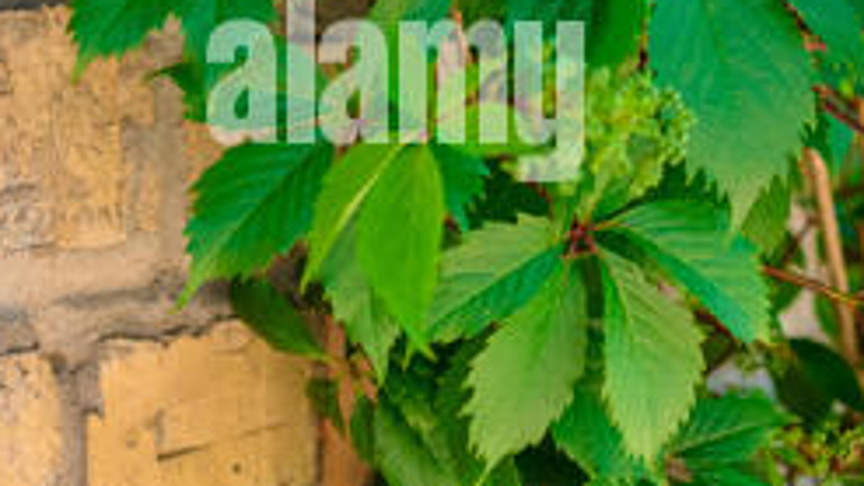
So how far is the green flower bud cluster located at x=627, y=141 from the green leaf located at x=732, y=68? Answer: 0.037 m
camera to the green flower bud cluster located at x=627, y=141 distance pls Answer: 0.659 m
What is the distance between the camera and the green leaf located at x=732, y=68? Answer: 0.648 m
